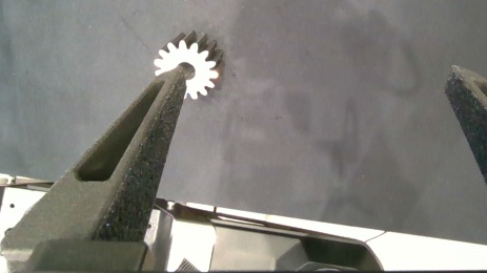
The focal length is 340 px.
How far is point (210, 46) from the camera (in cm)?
28.5
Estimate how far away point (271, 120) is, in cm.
32.5
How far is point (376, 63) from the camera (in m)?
0.297
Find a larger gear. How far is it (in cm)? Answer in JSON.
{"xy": [189, 50], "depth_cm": 26.7}
